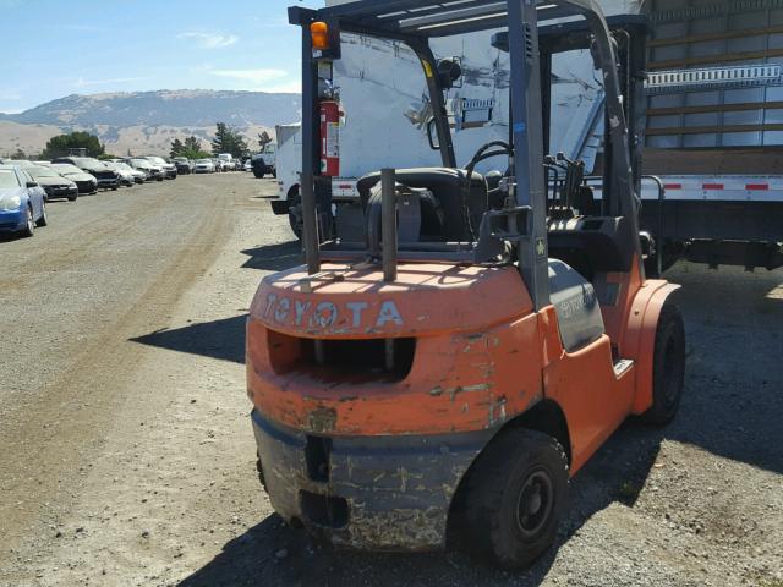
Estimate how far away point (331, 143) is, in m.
3.494
